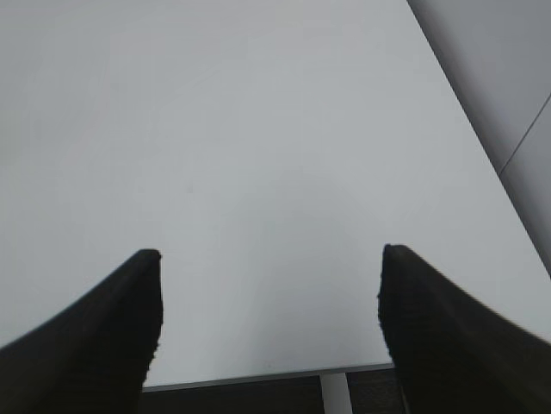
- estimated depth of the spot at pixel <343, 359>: 327 millimetres
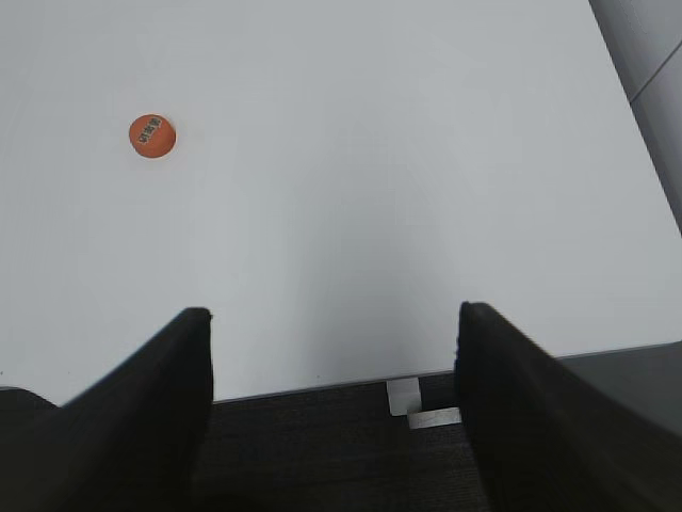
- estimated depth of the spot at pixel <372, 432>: 1070 millimetres
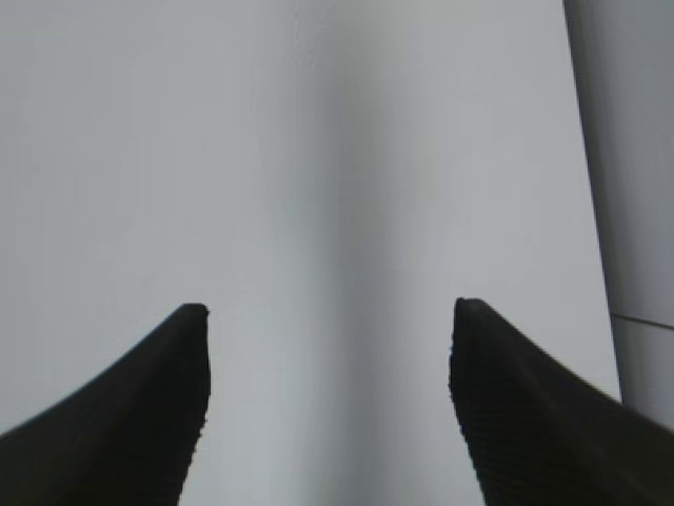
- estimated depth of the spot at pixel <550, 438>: 72 millimetres
